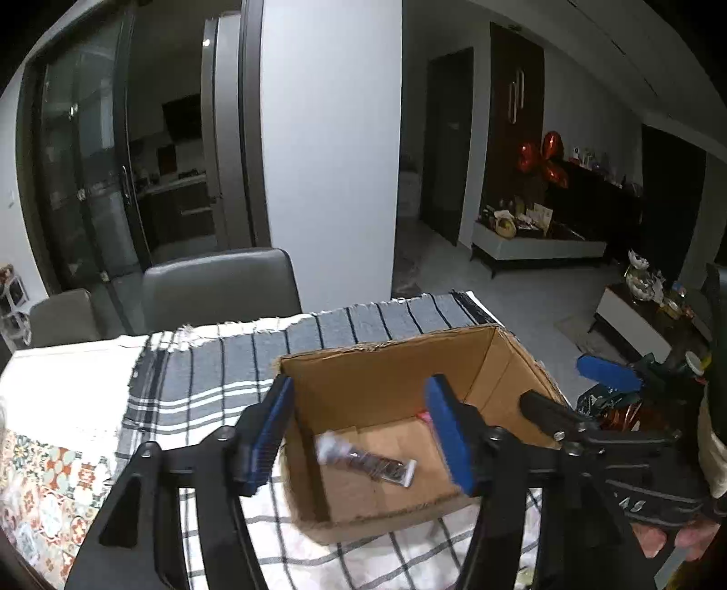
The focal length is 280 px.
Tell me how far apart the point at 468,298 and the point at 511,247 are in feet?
5.873

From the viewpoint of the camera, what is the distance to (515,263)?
7.579 feet

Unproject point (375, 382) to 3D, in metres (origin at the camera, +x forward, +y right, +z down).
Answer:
(0.279, 0.016, 0.075)

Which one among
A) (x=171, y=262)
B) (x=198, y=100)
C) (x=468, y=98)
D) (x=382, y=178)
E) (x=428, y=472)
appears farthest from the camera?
(x=198, y=100)

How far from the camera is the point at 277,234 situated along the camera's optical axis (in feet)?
3.961

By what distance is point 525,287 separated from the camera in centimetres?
208.6

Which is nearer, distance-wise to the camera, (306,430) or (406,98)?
(306,430)

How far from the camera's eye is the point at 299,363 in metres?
0.239

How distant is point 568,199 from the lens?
210.3cm

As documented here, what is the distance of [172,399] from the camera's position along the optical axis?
35.7 cm

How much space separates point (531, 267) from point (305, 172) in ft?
7.684

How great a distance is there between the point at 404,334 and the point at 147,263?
141.7cm

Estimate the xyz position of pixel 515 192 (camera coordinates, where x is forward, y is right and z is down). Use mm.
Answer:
(2109, 1419, -1062)

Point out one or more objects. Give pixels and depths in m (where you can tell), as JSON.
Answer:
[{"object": "long dark bar", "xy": [366, 461], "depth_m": 0.281}, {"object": "white pillar", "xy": [332, 136], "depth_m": 1.005}, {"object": "table", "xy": [64, 377]}, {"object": "box", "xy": [386, 363], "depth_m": 0.264}]

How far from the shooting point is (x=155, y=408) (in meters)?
0.337

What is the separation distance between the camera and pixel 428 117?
2.649 m

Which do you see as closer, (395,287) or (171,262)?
(171,262)

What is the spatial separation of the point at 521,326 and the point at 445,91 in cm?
248.7
